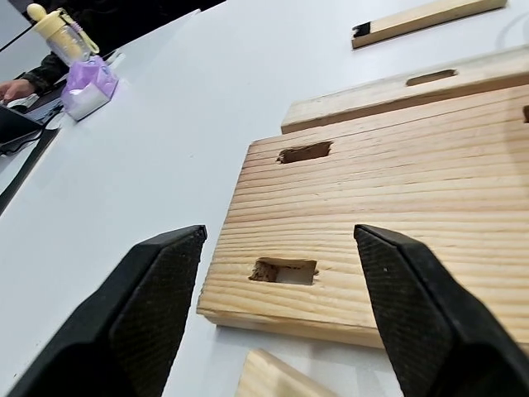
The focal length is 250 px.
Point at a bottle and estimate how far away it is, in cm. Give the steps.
Pixel: (67, 39)
Endpoints: (47, 42), (72, 20)
Apparent size = sqrt((72 - 47)**2 + (42 - 20)**2) = 33 px
Actual size ~ 8.0 cm
Distance from the camera = focal length * actual size / apparent size = 250 * 8.0 / 33 = 60.6 cm
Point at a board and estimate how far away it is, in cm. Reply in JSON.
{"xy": [267, 376], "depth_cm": 13.1}
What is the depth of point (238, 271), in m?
0.15
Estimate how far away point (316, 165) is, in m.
0.17
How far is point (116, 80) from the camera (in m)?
0.55
